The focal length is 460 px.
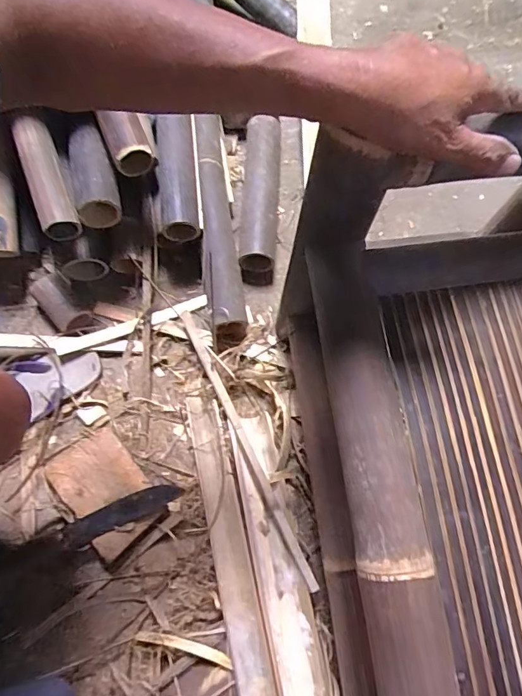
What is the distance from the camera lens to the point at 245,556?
65.7 cm

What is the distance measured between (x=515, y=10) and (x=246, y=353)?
1073 mm

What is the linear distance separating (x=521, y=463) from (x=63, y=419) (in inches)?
25.02

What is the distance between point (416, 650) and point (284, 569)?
308mm

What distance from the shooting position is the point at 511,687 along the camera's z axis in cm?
40.5

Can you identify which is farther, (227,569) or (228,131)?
(228,131)

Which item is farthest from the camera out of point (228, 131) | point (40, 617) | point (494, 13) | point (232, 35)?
point (494, 13)

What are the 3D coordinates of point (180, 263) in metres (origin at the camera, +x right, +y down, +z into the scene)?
(-0.144, -0.150, 0.829)

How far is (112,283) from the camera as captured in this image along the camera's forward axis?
37.36 inches

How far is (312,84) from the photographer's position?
0.29 meters

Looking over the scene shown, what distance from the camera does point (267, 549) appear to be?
68.5 cm

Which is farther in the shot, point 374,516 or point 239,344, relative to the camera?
point 239,344

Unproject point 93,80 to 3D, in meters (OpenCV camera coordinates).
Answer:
(-0.114, -0.183, 0.318)

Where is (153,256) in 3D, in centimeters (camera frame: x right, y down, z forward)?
(-18.7, -15.9, 80.9)

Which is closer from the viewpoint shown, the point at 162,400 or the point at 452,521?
the point at 452,521

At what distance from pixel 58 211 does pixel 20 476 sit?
40.4 cm

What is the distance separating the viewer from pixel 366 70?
296mm

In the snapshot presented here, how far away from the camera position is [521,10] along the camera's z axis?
3.629ft

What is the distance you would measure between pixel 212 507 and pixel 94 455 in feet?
0.64

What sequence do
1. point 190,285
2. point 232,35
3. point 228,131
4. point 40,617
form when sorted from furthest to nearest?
point 228,131 → point 190,285 → point 40,617 → point 232,35

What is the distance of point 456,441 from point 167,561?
47.1 cm

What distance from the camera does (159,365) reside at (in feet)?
2.58

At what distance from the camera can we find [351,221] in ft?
1.51
